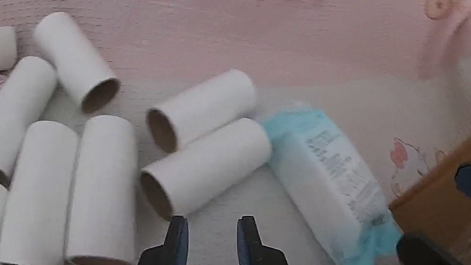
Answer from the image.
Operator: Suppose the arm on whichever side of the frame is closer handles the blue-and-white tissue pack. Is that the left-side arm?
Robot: No.
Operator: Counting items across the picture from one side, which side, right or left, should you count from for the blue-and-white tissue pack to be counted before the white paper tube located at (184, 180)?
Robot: Right.
